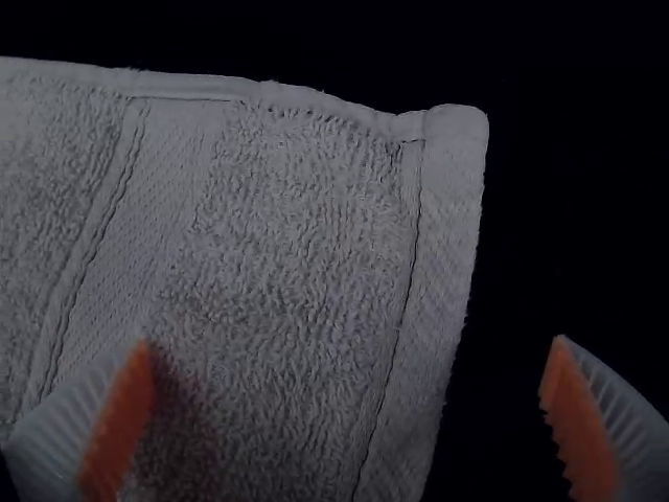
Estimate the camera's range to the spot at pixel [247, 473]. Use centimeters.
11.2 cm
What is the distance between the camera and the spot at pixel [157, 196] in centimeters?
13.0 cm
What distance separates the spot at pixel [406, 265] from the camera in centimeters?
12.5 cm
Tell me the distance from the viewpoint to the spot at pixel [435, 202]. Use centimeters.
12.5 cm
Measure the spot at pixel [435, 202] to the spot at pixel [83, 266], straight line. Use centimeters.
8.3 cm
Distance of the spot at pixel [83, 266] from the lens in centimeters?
12.5 cm
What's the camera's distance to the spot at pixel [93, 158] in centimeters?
12.8 cm
